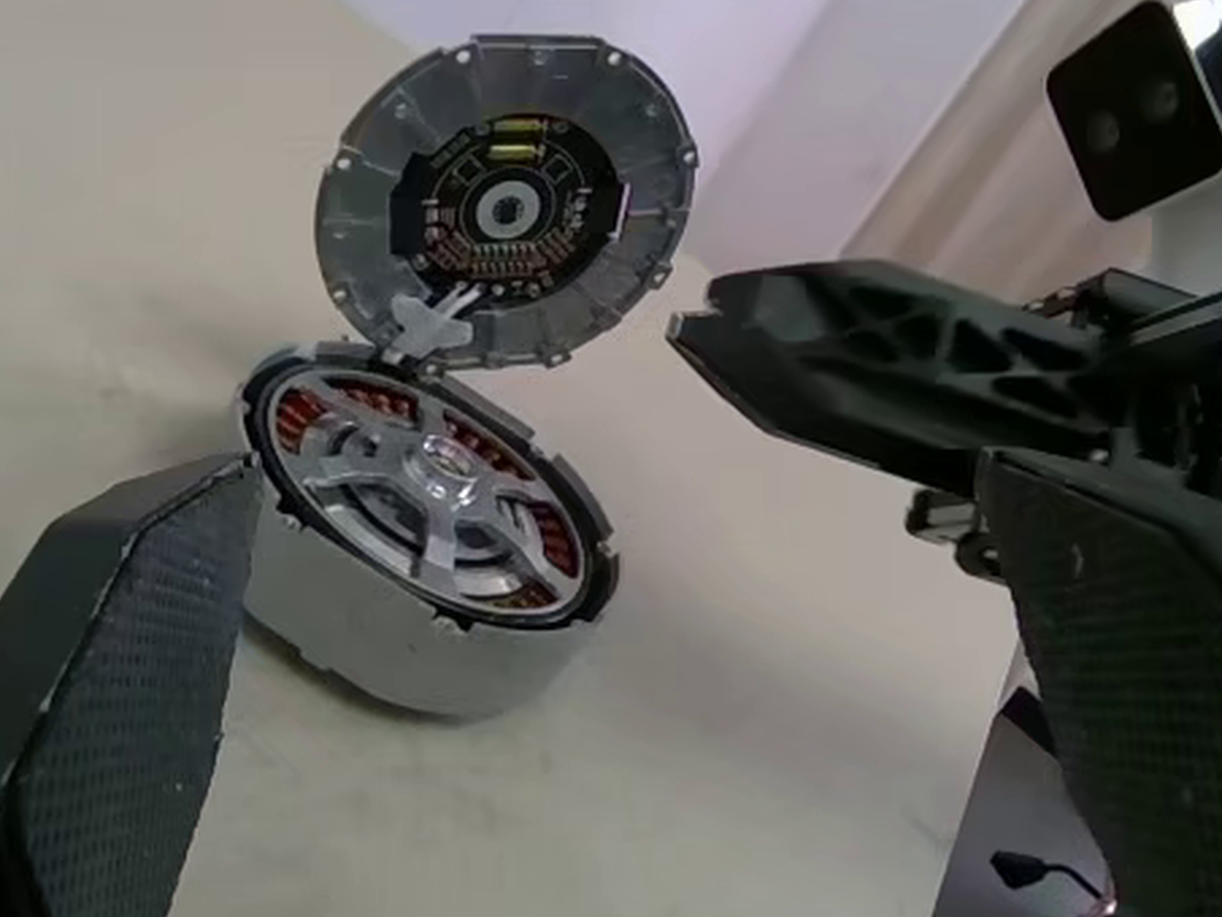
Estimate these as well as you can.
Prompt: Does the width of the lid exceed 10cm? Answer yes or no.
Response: no

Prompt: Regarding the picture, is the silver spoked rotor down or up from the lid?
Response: down

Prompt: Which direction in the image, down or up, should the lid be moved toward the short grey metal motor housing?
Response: down

